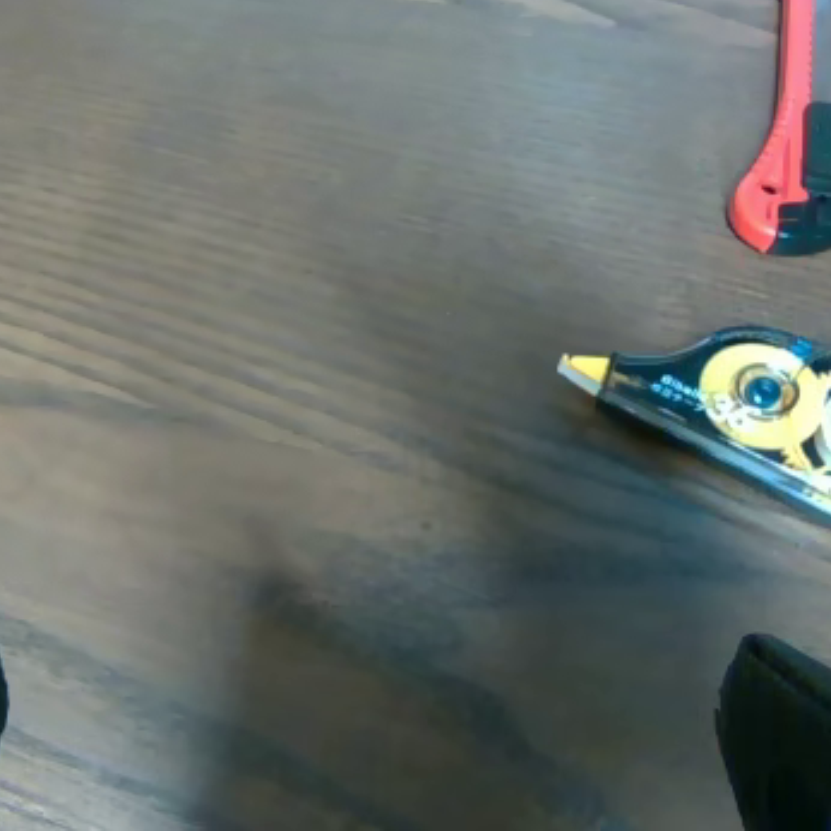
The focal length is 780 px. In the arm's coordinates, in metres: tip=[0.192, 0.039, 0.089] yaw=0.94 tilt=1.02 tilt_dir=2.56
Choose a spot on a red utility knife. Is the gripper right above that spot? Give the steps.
Red utility knife: at (800, 202)
Where the gripper would land: (385, 776)
Gap right in the image ≈ 0.132 m
Gap up in the image ≈ 0.160 m
Image right, in the arm's axes = (cos(yaw), sin(yaw)) = (cos(0.94), sin(0.94)) = (0.590, 0.808)
Image up, in the arm's axes = (-sin(yaw), cos(yaw)) = (-0.808, 0.590)
Move = gap right × image right + gap up × image up = 0.132 × (0.590, 0.808) + 0.160 × (-0.808, 0.590) = (-0.051, 0.201) m
New position = tip + move = (0.192, 0.039) + (-0.051, 0.201) = (0.141, 0.240) m
Distance to move = √((-0.051)² + 0.201²) = 0.207 m
Lined up (within 0.02 m)? 0.207 ≥ 0.02, so no
